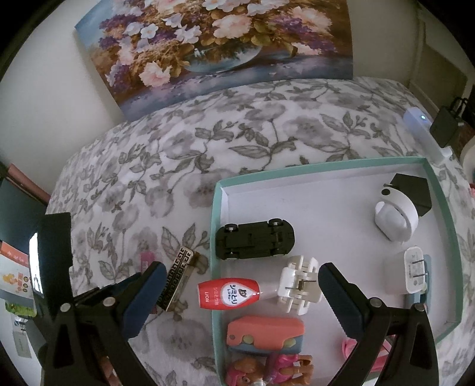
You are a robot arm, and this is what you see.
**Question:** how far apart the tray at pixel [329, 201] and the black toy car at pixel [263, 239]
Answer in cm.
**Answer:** 9 cm

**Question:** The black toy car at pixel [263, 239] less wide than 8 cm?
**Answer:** Yep

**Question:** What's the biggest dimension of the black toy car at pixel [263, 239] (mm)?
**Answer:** 76 mm

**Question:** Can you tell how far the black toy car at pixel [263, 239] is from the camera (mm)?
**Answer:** 168 mm

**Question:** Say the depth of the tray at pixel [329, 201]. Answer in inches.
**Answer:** 7 in

